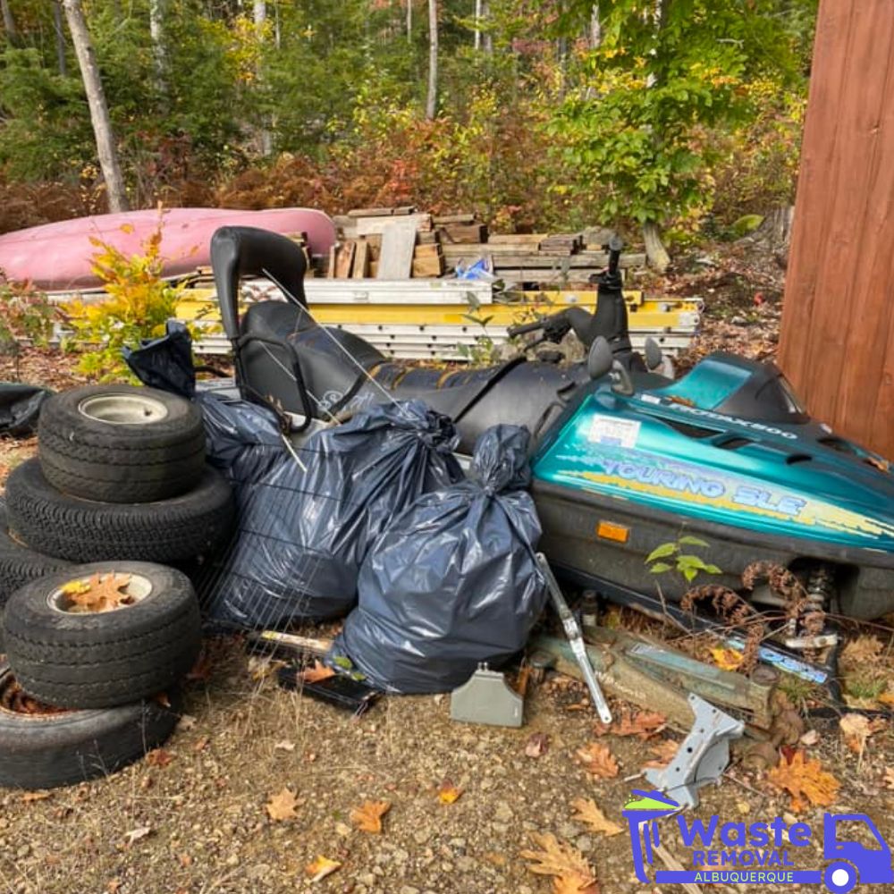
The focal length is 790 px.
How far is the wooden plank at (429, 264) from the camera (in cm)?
775.4
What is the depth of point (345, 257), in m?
7.988
